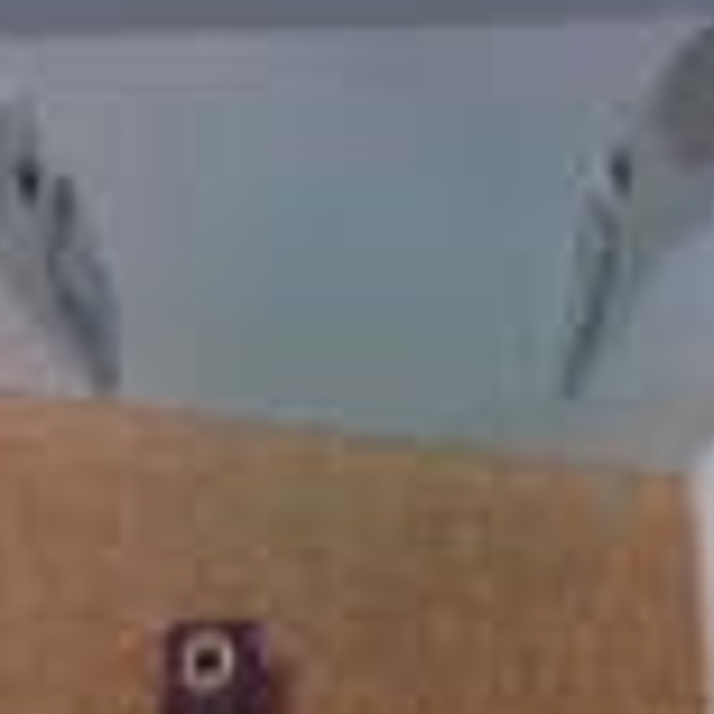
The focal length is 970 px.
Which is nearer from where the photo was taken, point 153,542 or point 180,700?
point 180,700

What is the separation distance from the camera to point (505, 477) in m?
0.48

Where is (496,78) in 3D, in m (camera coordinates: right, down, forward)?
(0.092, -0.184, 0.643)

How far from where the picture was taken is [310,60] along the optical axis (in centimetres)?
65.1

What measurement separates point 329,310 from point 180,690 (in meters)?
0.21

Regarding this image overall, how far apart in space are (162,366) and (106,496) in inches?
2.79

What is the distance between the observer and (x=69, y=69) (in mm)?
637

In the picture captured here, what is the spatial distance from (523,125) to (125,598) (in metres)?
0.37

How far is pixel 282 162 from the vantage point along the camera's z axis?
22.96 inches

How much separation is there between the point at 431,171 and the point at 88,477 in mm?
264

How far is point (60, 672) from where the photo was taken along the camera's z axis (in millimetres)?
412

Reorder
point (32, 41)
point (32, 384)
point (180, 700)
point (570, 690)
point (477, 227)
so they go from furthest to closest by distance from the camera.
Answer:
1. point (32, 41)
2. point (477, 227)
3. point (32, 384)
4. point (570, 690)
5. point (180, 700)

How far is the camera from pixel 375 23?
0.69 metres

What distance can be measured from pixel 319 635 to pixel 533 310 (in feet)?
0.66

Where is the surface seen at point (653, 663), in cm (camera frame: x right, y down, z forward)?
(12.6, 13.0, 41.6)

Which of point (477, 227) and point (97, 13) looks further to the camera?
point (97, 13)

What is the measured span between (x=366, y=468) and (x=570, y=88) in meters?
0.31

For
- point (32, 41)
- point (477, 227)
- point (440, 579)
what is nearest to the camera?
point (440, 579)

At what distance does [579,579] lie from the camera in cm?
44.3

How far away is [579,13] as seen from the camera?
2.293 ft

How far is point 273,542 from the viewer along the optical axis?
0.46 m

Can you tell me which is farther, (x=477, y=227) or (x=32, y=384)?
(x=477, y=227)

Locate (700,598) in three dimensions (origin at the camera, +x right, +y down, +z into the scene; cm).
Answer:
(15.2, 10.7, 43.4)
